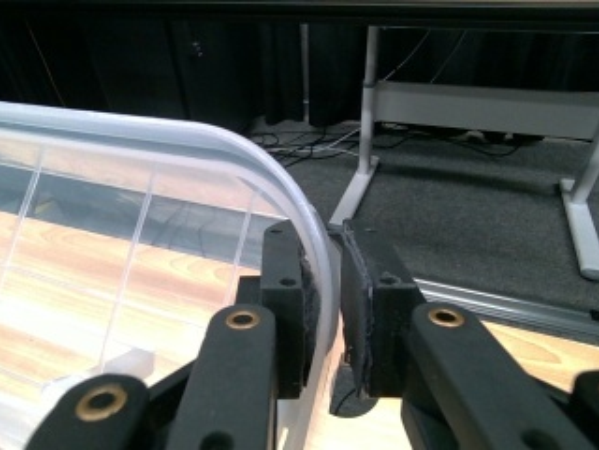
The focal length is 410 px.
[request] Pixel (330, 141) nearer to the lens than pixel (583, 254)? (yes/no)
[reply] no
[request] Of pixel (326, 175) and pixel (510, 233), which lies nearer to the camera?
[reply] pixel (510, 233)
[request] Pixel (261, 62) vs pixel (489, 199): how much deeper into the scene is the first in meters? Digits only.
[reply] 0.38
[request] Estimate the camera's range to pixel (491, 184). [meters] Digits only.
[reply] 1.59
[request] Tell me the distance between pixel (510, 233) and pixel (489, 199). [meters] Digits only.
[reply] 0.18
